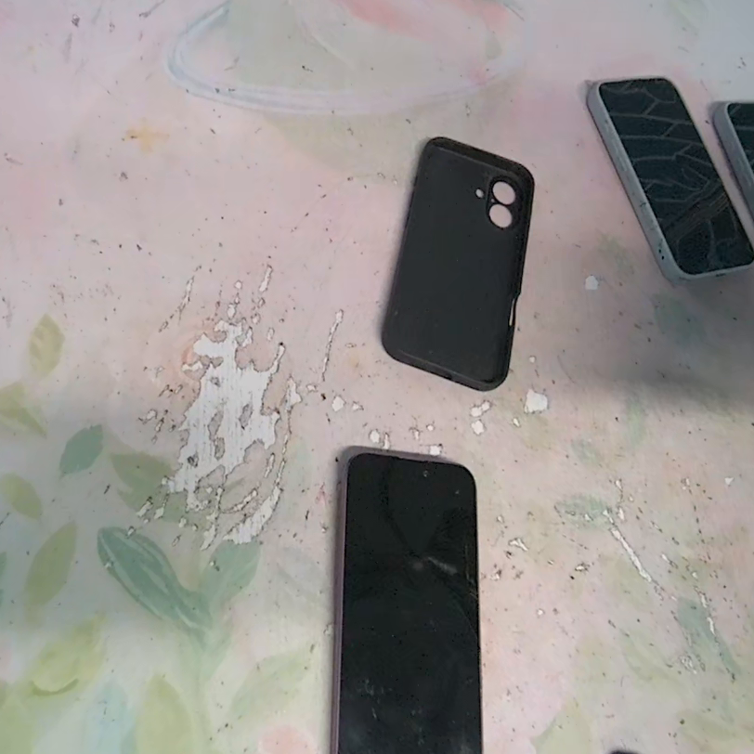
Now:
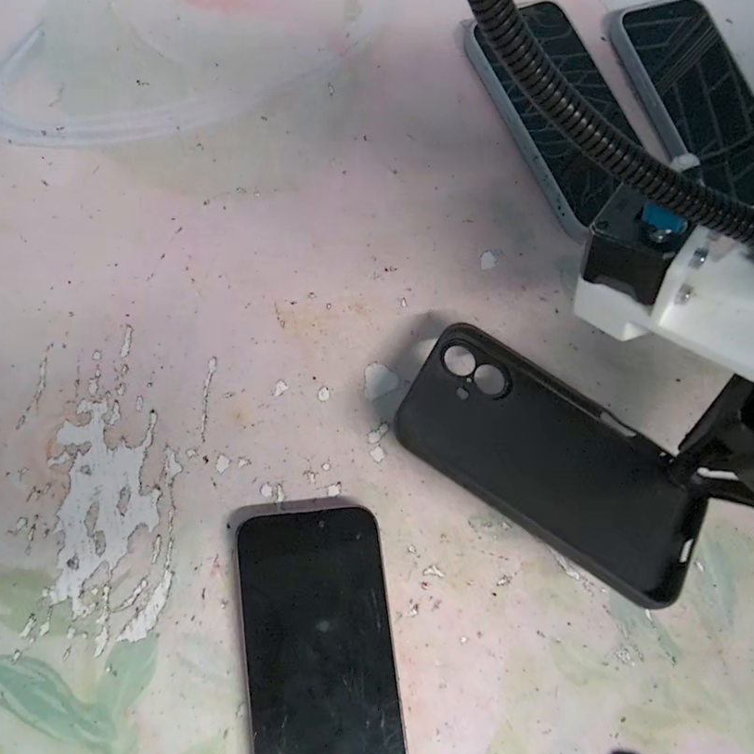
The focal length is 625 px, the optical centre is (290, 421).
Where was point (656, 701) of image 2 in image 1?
[714, 712]
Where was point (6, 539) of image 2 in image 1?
[136, 426]
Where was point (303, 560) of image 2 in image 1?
[403, 504]
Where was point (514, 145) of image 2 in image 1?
[623, 191]
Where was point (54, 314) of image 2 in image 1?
[205, 241]
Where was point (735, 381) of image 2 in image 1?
moved
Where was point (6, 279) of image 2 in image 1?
[168, 202]
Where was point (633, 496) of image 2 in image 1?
moved
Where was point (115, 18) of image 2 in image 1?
[290, 12]
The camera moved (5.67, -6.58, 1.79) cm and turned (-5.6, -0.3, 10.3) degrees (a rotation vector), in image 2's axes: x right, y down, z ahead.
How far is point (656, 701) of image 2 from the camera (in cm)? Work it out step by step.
Same point in image 1: (714, 712)
Lens distortion: small, but non-square pixels can throw off triangulation
Depth ≈ 31.9 cm
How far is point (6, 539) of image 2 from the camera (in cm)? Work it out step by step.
Same point in image 1: (136, 426)
Lens distortion: small, but non-square pixels can throw off triangulation
Depth ≈ 29.2 cm
